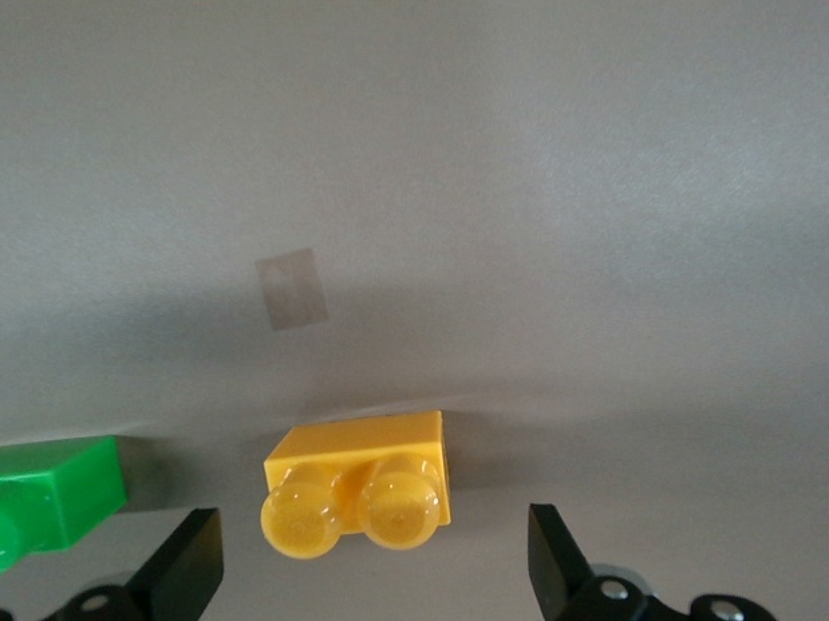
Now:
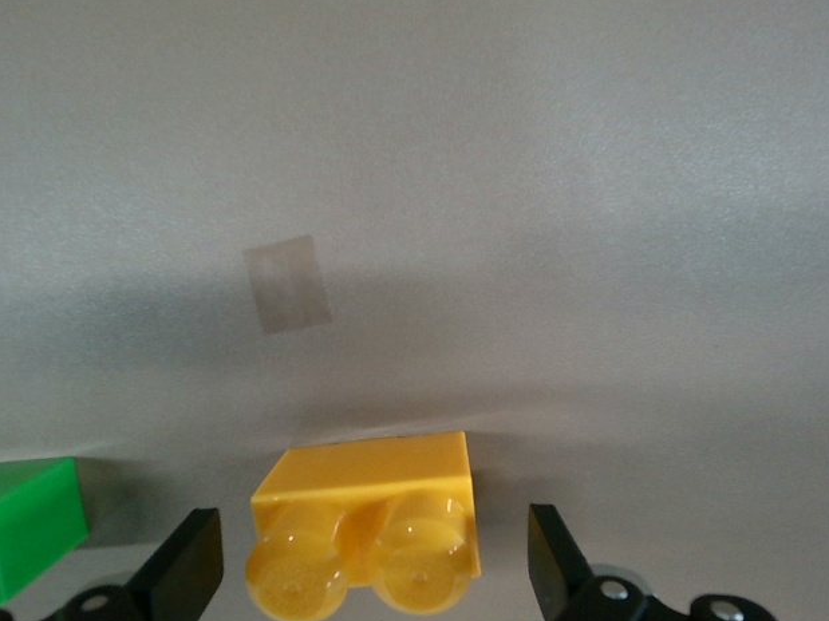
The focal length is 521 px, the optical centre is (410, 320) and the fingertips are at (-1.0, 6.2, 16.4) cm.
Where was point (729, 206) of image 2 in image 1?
[656, 221]
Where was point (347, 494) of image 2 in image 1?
[341, 457]
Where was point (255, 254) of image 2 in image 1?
[264, 265]
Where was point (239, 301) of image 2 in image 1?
[251, 304]
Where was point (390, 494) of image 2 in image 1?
[376, 457]
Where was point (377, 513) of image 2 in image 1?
[365, 471]
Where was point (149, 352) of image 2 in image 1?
[177, 347]
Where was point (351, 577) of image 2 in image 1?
[345, 523]
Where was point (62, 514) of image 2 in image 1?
[105, 482]
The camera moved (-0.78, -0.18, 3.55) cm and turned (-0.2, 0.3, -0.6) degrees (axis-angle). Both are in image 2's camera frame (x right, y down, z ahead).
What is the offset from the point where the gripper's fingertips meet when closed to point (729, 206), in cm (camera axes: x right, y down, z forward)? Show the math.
Match in image 1: (656, 221)
Lens distortion: small
Corrected for the turn = (656, 221) rotated by (0.2, -0.3, 0.6) degrees = (654, 222)
Disparity in x = 654 − 729 = -75 px
Pixels from centre = 654 − 410 = 244 px
Depth = (focal length × move right − pixels from centre × move ahead) / disparity = (521 × (-0.78) − 244 × 3.55) / (-75) = (-406.38 − 866.2) / (-75) = -1272.58 / (-75) = 17.0 cm
Right of the camera ≈ 10.6 cm
Down from the camera ≈ -3.7 cm
From the fingertips = (right, down, depth) − fingertips = (10.6, -3.7, 17.0) − (-1.0, 6.2, 16.4) = (11.6, -9.9, 0.6) cm
Between the fingers? no
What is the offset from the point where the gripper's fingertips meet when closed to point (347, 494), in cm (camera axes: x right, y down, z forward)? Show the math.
Match in image 1: (341, 457)
Lens distortion: small
Corrected for the turn = (341, 457) rotated by (0.2, -0.3, 0.6) degrees = (337, 454)
Disparity in y = 454 − 494 = -40 px
Pixels from centre = 454 − 320 = 134 px
Depth = (focal length × move down − pixels from centre × move ahead) / disparity = (521 × (-0.18) − 134 × 3.55) / (-40) = (-93.78 − 475.7) / (-40) = -569.48 / (-40) = 14.2 cm
Right of the camera = (x − centre x) × depth / focal length = (347 − 410) × 14.2 / 521 = -1.7 cm
Down from the camera = (y − centre y) × depth / focal length = (494 − 320) × 14.2 / 521 = 4.7 cm
From the fingertips = (right, down, depth) − fingertips = (-1.7, 4.7, 14.2) − (-1.0, 6.2, 16.4) = (-0.7, -1.5, -2.2) cm
Between the fingers? maybe
